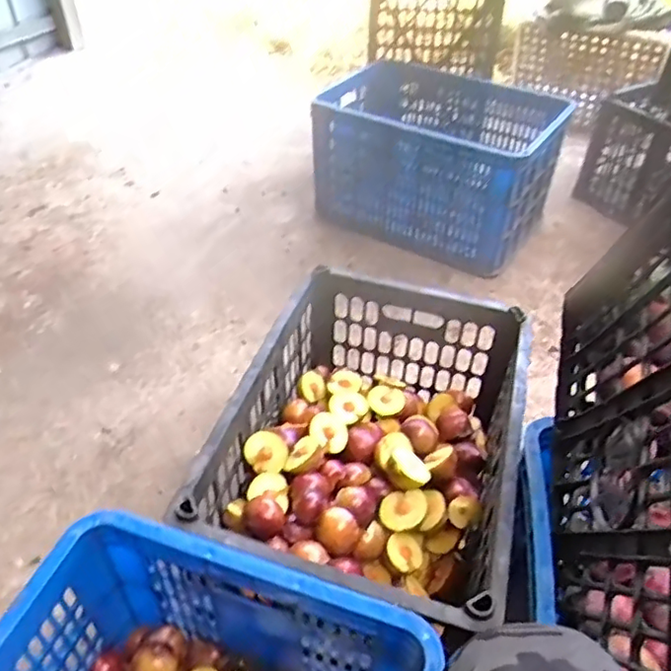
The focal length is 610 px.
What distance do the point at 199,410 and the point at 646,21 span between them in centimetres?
150.2

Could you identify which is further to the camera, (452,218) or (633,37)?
(633,37)

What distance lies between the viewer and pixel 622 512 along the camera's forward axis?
52.8 centimetres

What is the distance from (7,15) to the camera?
2317 millimetres

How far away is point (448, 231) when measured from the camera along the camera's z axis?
1.45 metres

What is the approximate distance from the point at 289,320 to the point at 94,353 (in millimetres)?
554

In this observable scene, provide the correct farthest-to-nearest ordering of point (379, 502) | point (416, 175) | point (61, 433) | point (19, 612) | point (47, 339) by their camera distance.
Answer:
point (416, 175) → point (47, 339) → point (61, 433) → point (379, 502) → point (19, 612)

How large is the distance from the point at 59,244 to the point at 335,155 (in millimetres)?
712

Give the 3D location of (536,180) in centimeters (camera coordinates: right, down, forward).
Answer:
(45.1, -34.9, 136.5)

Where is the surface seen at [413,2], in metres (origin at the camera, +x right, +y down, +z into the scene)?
(0.196, -0.830, 1.515)

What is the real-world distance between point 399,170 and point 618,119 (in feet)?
2.05

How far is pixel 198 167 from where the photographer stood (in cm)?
182.3

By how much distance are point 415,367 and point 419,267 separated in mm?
449

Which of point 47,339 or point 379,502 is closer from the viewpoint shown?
point 379,502

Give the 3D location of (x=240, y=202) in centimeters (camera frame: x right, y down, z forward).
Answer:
(-26.7, -37.1, 170.1)

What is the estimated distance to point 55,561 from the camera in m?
0.57

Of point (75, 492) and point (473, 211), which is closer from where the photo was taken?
point (75, 492)

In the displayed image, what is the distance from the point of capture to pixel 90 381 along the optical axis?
3.886 feet

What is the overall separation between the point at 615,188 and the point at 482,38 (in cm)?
54.8

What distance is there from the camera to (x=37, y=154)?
84.84 inches

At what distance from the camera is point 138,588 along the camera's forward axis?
68.6 centimetres

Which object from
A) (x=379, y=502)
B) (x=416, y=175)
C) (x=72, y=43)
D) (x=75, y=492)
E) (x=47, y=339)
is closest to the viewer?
(x=379, y=502)

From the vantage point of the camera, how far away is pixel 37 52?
240.4cm
